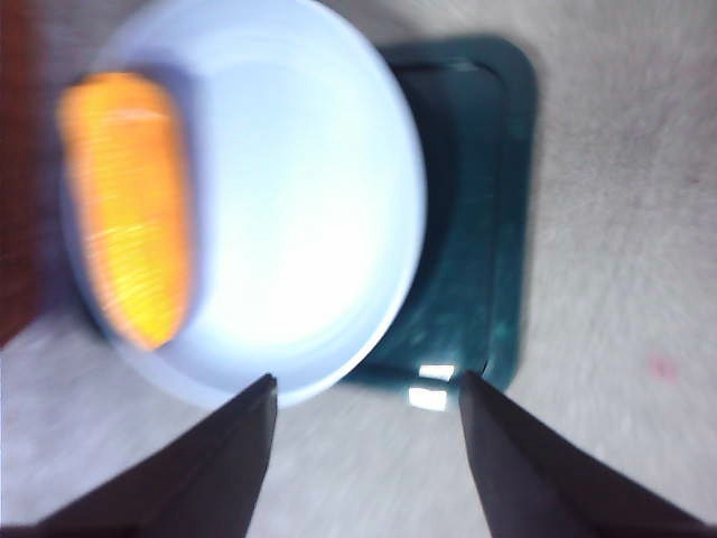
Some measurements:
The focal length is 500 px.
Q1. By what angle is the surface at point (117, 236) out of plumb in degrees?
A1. 70

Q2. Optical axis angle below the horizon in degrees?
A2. 66

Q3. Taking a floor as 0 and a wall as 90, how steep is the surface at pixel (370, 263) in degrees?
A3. 26

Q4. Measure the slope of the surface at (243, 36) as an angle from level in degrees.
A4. 40

